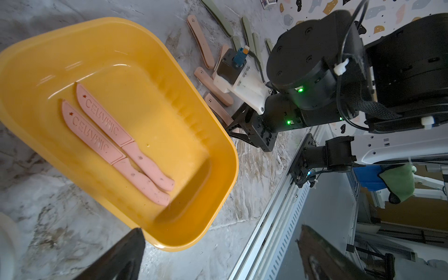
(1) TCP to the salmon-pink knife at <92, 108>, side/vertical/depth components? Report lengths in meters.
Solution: left by 0.157, then up by 0.039, then forward by 0.128
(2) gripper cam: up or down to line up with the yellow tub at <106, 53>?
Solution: up
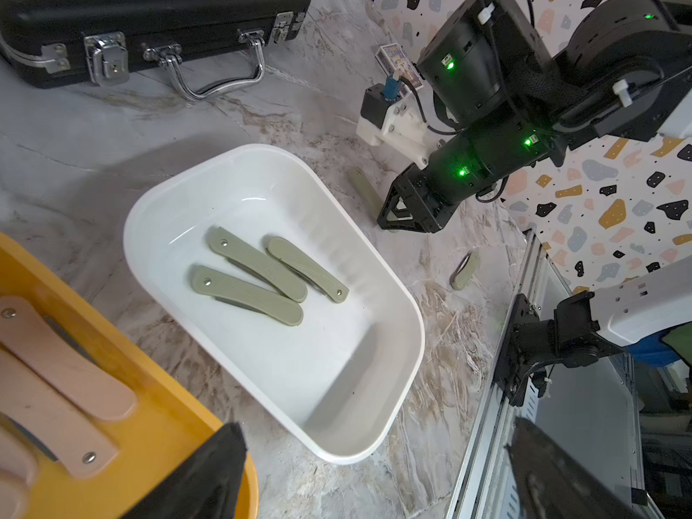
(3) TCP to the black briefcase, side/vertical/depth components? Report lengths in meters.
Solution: left by 0.215, then up by 0.129, then forward by 0.185
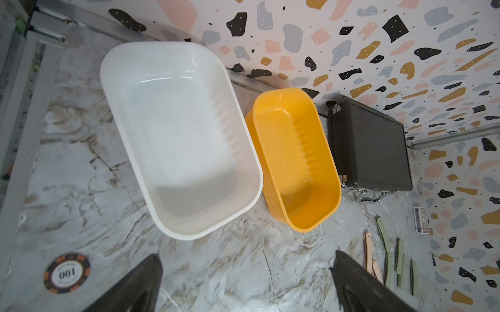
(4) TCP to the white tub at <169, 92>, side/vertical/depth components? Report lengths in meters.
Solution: left by 0.129, then up by 0.053, then forward by 0.245
